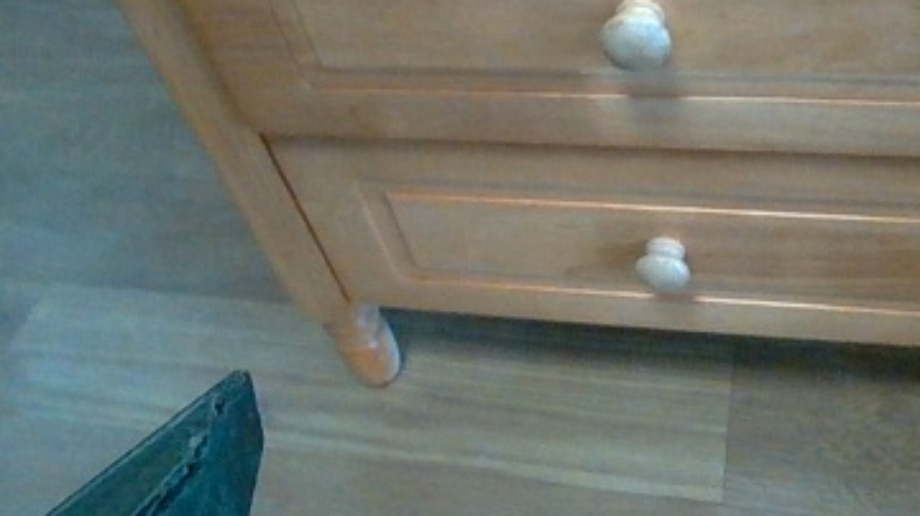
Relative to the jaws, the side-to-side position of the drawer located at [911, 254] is 6 inches right.
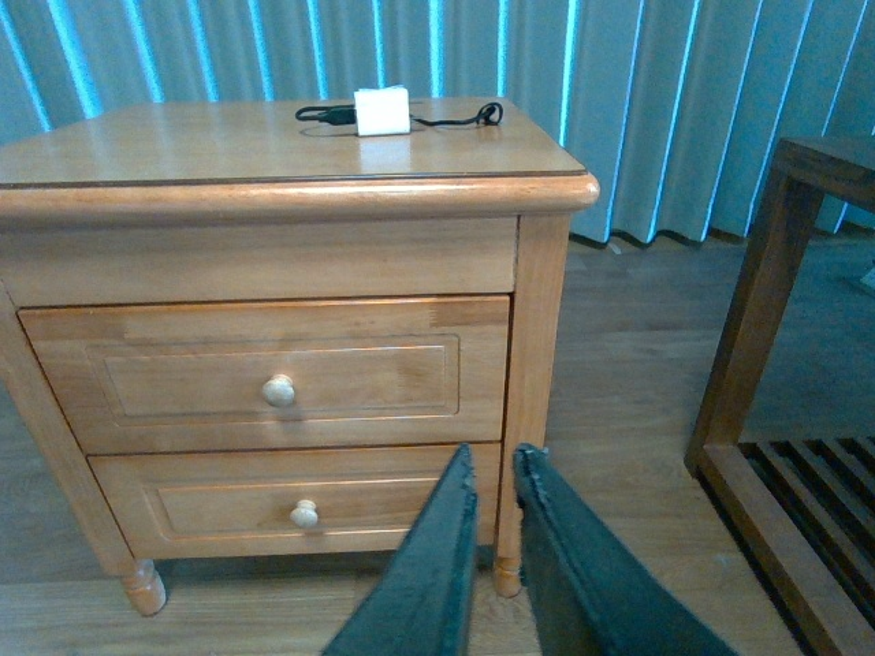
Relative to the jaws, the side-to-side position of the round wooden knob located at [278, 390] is 5 inches left.
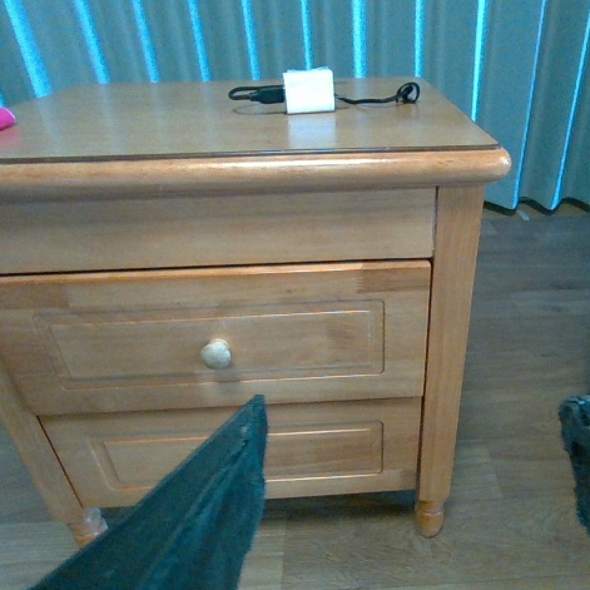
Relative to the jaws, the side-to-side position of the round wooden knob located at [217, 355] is 5 inches left.
